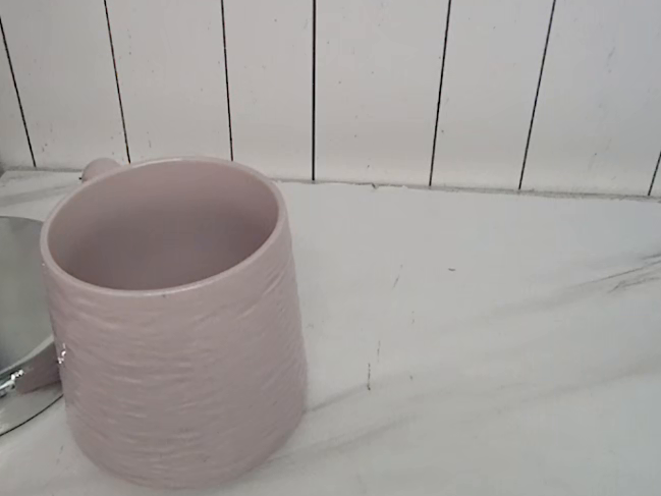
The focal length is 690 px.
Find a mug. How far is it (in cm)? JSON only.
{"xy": [206, 395], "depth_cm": 23.3}
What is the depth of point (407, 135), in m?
0.44
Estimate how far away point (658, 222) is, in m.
0.36
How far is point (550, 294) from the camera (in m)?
0.33
